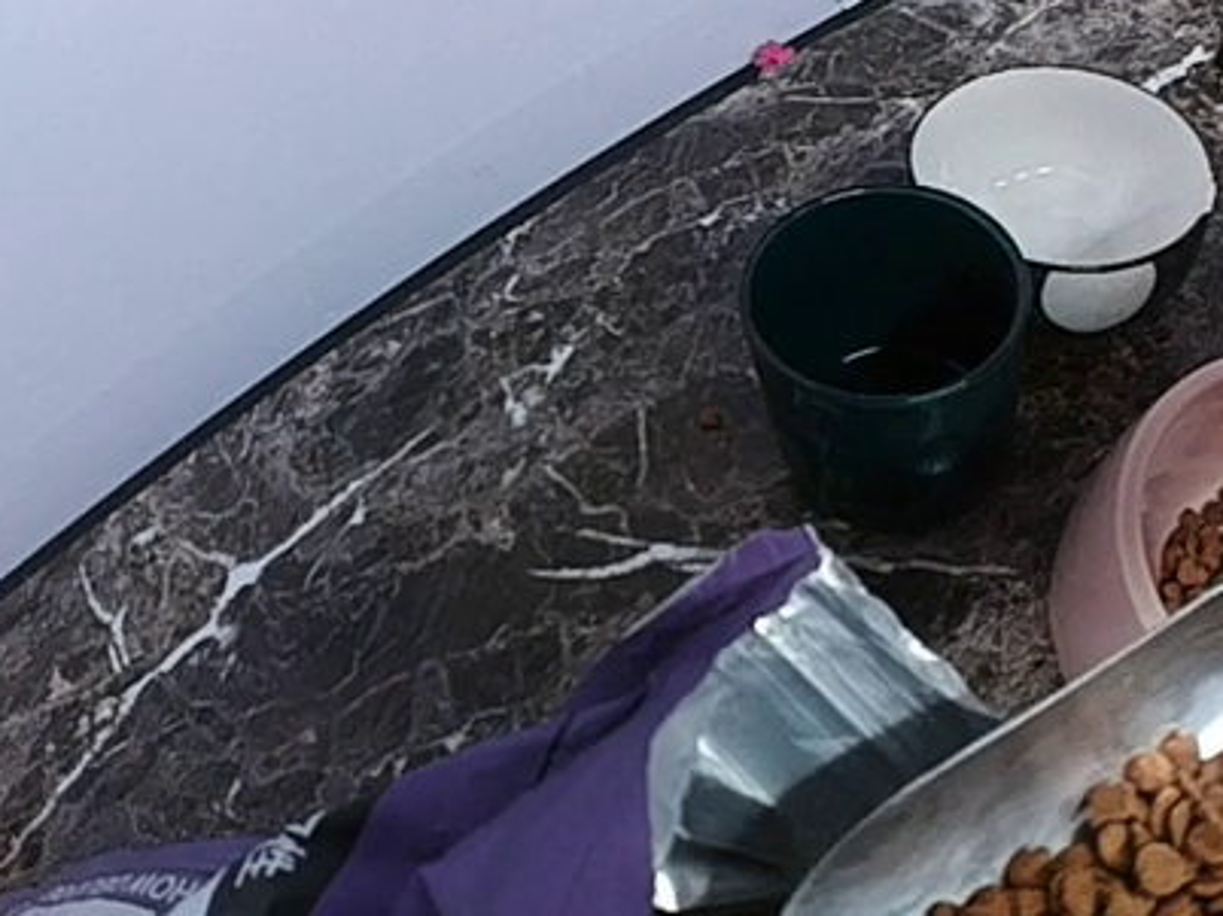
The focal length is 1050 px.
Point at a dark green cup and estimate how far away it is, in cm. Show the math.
Pixel: (886, 339)
Endpoints: (863, 189), (935, 516)
Size in the image = sqrt((935 - 863)**2 + (516 - 189)**2) = 335 px
Physical size ~ 10.9 cm
Distance = focal length * physical size / size in the image = 1050 * 10.9 / 335 = 34.2 cm
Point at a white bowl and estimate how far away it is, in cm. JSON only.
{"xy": [1060, 168], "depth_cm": 36.7}
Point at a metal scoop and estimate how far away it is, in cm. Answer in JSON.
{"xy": [1145, 826], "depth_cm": 13.7}
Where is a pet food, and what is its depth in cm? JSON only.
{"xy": [1121, 896], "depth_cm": 13.2}
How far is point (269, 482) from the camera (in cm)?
44.9
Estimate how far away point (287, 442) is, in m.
0.458
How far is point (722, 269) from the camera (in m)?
0.433
